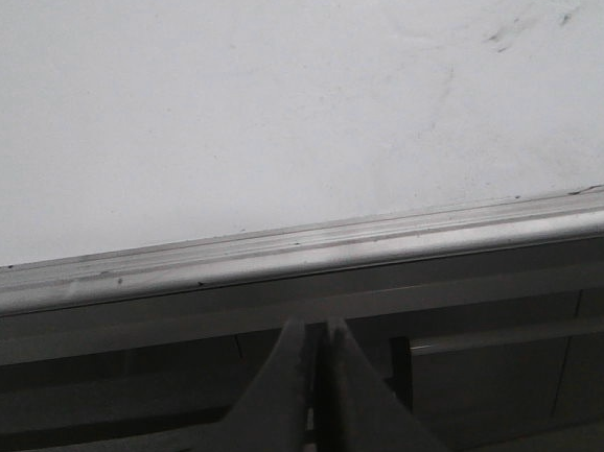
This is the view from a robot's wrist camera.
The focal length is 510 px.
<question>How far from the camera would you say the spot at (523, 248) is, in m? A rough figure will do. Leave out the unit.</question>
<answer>0.22</answer>
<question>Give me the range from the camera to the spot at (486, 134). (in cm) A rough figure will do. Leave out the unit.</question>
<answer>22</answer>
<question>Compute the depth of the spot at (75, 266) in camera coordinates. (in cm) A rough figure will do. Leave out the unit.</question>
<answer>22</answer>
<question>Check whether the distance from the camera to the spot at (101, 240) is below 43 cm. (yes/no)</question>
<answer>Yes</answer>
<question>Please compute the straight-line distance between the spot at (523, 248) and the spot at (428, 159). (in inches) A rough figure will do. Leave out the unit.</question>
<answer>2</answer>
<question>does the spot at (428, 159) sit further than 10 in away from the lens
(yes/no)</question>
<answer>No</answer>
